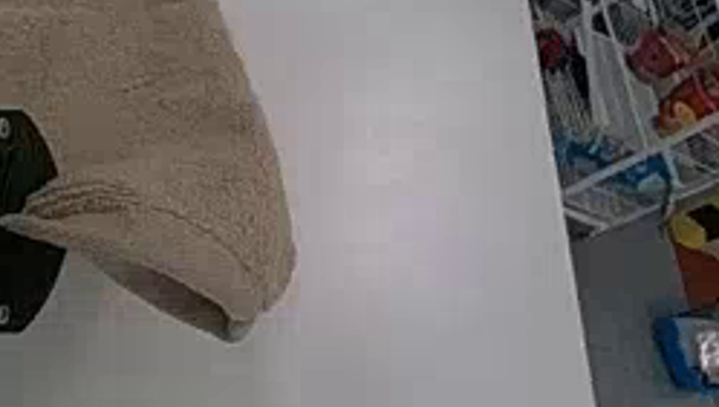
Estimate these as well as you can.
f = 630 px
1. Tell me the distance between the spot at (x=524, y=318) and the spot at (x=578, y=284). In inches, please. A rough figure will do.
approximately 62 inches
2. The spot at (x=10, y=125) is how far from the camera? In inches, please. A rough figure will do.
approximately 6 inches
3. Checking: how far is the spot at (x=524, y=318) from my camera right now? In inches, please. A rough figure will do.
approximately 16 inches
